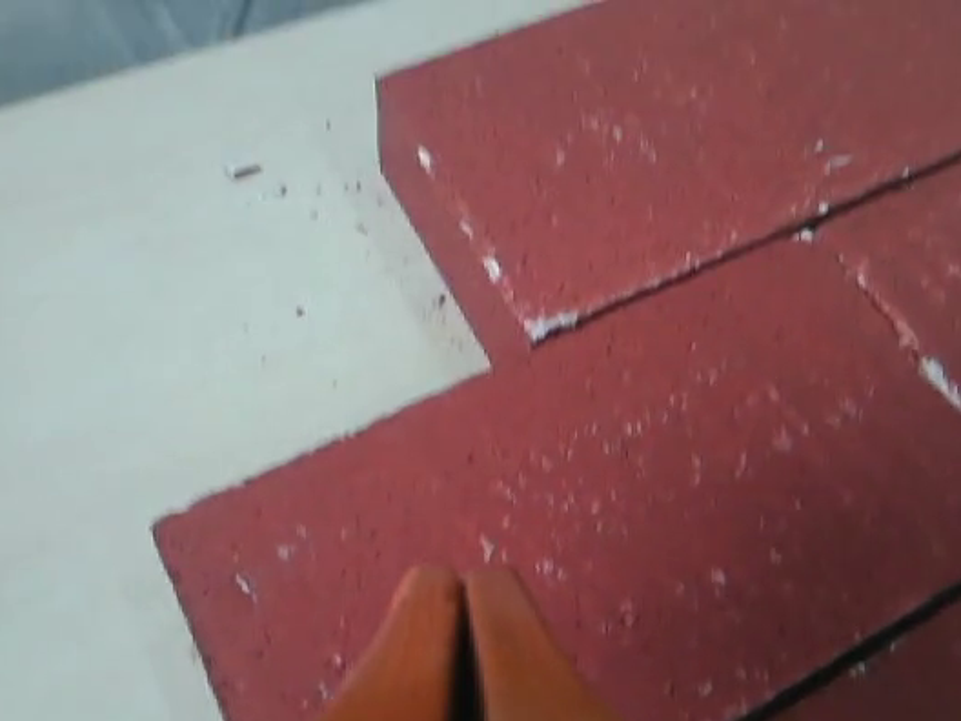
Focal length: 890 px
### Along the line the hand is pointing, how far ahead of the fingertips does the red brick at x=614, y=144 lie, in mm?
Moving straight along its axis, the tool tip reaches the level of the red brick at x=614, y=144 after 242 mm.

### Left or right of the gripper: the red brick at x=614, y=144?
To grasp the red brick at x=614, y=144, the jaws have to slide right.

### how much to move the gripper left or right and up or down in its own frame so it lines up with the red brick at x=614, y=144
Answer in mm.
To line the gripper up with the red brick at x=614, y=144 in its own frame, it should move 58 mm right and 42 mm up.

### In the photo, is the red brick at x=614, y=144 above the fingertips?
Yes.

